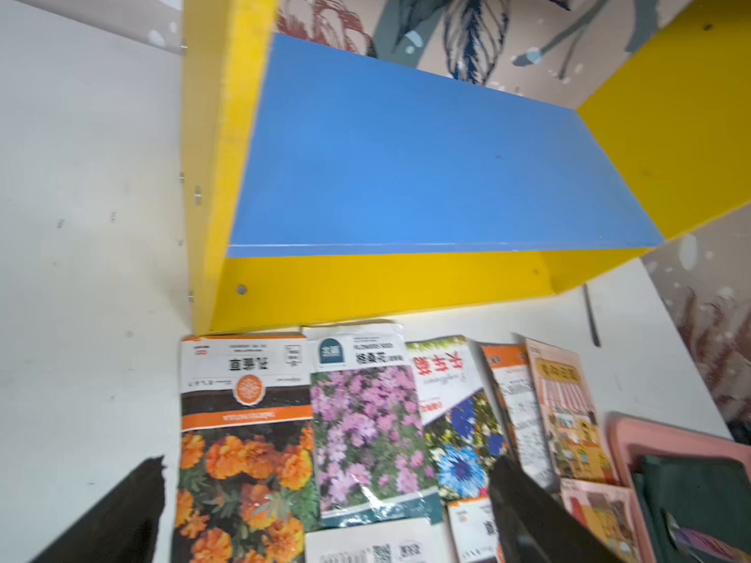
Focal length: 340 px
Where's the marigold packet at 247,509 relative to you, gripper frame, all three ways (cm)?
left 5.9cm / down 17.1cm / forward 9.2cm
